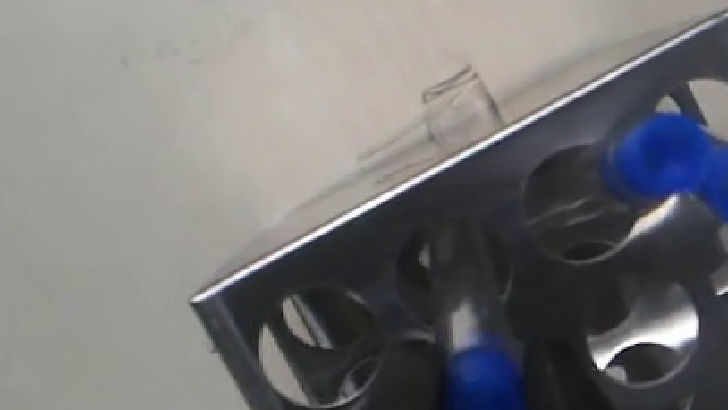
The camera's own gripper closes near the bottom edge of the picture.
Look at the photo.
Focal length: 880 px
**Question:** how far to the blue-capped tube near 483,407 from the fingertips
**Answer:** approximately 7 mm

